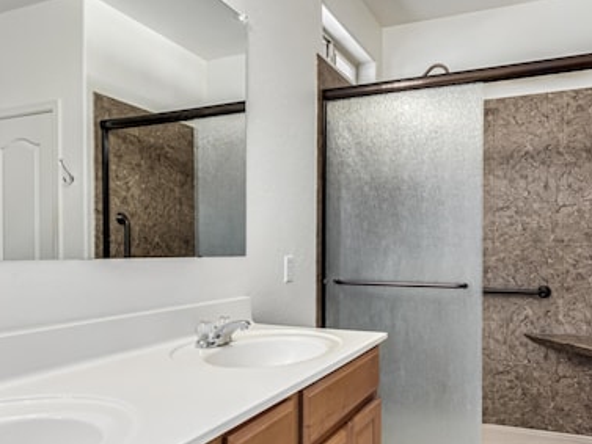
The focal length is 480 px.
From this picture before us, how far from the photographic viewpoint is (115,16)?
54.3 inches

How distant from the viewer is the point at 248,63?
1.88 metres

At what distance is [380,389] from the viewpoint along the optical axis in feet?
7.16

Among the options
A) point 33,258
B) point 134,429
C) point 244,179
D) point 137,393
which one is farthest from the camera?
point 244,179

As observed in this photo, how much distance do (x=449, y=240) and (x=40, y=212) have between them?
1.56 meters

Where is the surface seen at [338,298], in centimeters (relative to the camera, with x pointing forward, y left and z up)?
(232, -21, -38)

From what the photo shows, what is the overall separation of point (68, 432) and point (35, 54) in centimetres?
83

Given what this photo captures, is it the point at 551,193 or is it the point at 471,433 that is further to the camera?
the point at 551,193

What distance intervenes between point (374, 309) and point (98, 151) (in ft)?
4.67

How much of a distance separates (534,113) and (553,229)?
72 centimetres

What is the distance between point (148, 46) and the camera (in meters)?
1.50

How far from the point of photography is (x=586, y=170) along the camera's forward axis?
274 centimetres

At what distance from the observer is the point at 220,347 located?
4.62ft

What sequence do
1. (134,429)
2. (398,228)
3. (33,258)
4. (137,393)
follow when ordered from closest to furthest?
1. (134,429)
2. (137,393)
3. (33,258)
4. (398,228)

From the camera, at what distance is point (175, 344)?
4.61 ft

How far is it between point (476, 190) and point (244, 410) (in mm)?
1522

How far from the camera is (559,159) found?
9.22 feet

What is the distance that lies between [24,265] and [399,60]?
2.82 metres

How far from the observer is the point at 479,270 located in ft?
6.54

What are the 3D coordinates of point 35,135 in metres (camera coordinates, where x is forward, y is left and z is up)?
(1.13, 0.58, 0.19)

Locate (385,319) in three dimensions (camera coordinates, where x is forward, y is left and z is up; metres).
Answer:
(2.20, -0.43, -0.46)

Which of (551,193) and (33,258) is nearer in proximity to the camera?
(33,258)

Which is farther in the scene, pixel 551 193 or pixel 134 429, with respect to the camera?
pixel 551 193
